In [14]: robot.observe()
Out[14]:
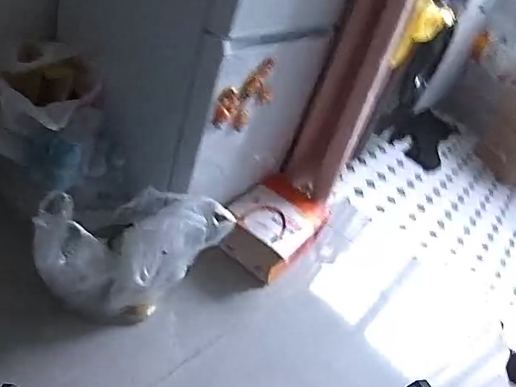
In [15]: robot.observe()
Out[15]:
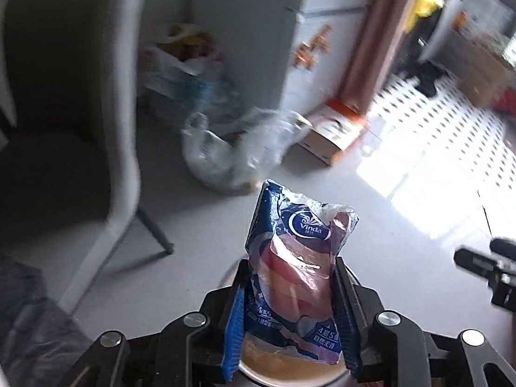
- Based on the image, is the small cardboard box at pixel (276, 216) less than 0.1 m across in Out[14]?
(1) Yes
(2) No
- 2
